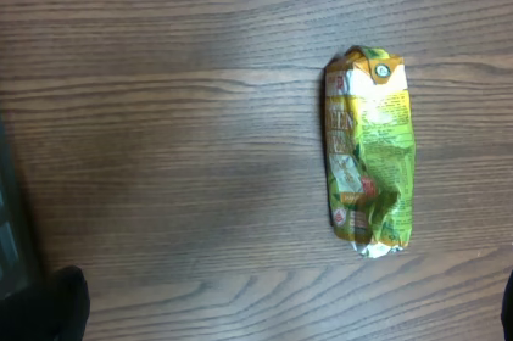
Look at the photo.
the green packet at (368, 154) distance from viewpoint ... 25.9 cm
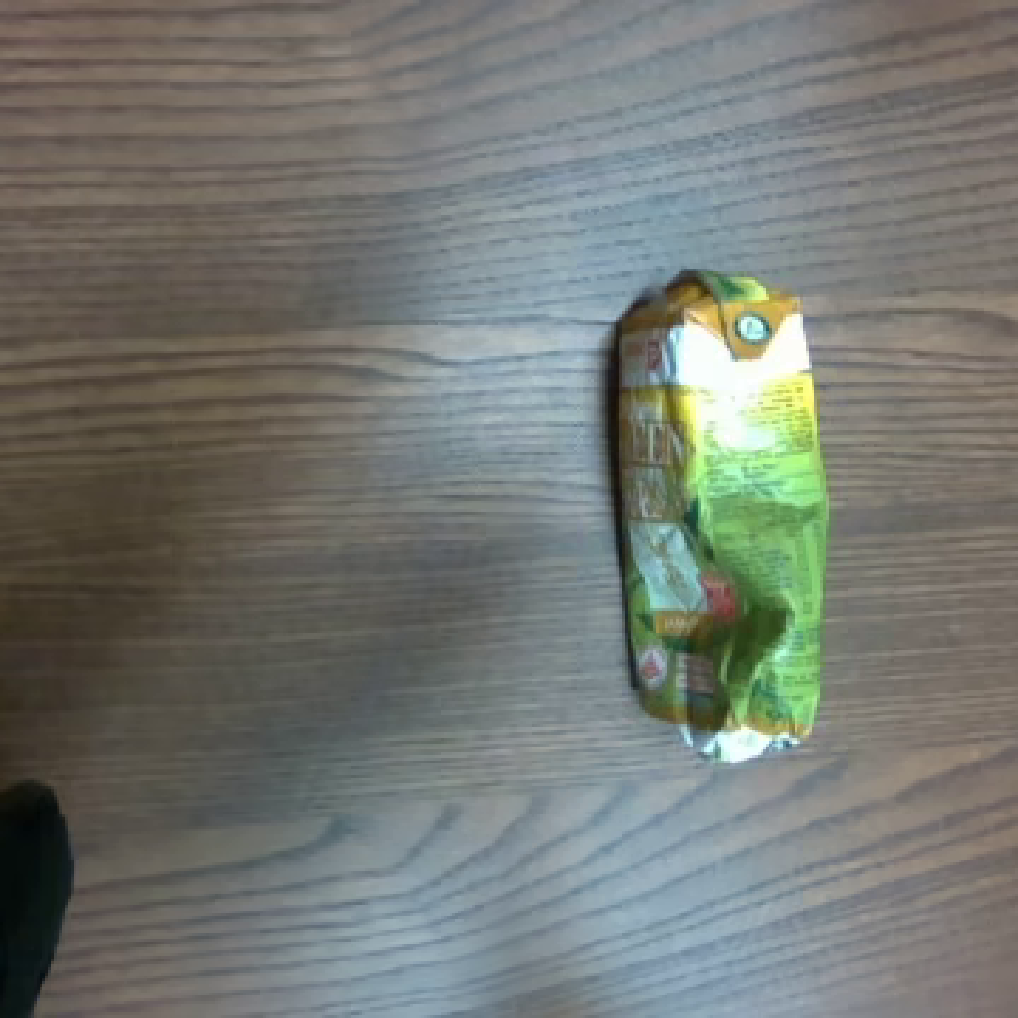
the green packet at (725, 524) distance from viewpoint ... 25.9 cm
